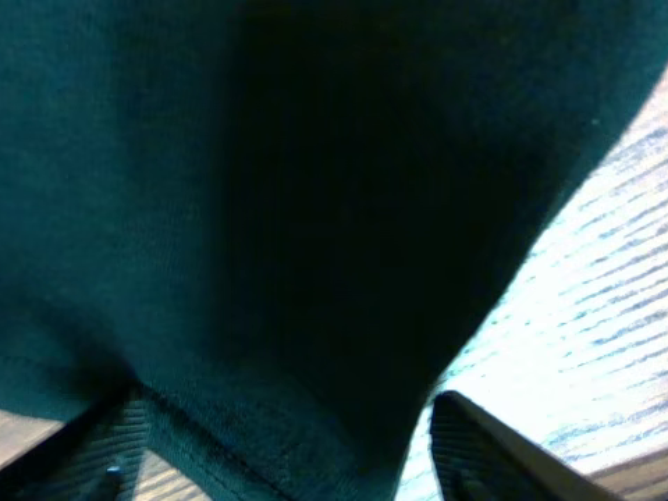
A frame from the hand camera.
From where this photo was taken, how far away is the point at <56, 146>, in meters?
Depth: 0.072 m.

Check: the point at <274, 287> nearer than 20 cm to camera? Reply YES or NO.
YES

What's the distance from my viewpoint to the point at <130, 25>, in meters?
It's 0.064 m away.

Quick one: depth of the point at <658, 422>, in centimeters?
11.2 cm, roughly.

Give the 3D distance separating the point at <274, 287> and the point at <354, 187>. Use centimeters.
approx 2.4 cm

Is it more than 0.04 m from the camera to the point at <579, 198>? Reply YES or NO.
YES

